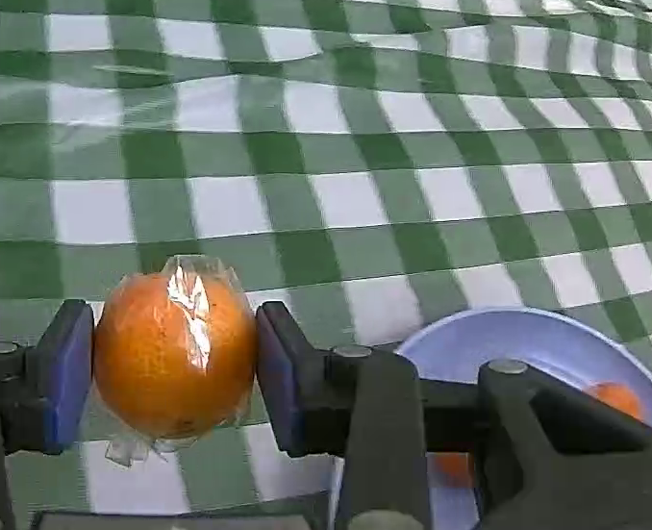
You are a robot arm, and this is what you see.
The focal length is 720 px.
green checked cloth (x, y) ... (198, 42)
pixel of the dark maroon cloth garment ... No dark maroon cloth garment in view
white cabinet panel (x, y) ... Not found
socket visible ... No
